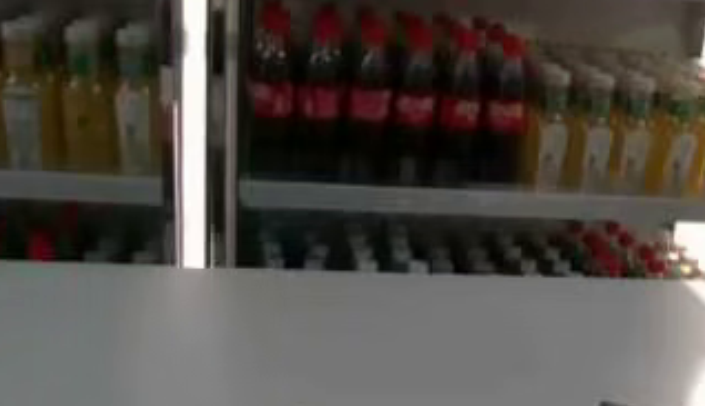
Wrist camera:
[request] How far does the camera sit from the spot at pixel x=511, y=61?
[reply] Its depth is about 110.2 cm.
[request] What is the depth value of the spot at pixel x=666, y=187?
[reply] I'd say 116.9 cm.
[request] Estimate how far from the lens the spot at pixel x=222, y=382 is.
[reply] 42.8 cm.
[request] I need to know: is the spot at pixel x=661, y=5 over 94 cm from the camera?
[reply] yes
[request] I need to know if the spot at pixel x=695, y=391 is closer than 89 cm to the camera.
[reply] yes
